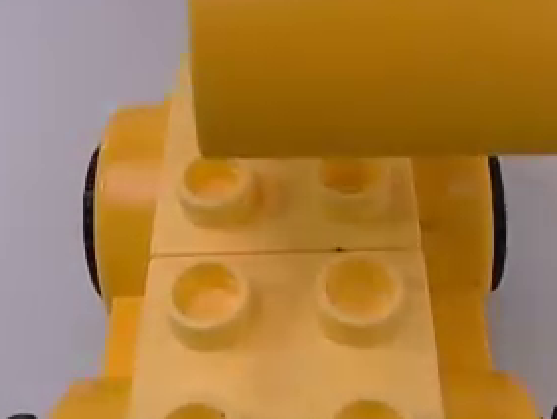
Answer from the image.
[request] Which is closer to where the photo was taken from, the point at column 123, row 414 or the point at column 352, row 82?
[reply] point at column 352, row 82
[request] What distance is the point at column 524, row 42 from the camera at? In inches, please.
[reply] 2.3
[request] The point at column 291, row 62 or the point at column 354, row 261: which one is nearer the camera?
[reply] point at column 291, row 62
